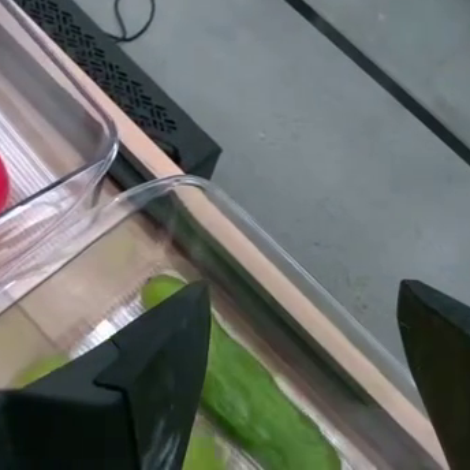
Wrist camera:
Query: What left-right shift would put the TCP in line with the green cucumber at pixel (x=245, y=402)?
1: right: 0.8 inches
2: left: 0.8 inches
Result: 2
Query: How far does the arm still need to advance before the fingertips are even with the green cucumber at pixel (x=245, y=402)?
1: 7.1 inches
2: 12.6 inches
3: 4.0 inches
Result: 3
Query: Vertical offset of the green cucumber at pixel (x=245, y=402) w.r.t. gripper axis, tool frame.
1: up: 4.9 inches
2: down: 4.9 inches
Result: 2
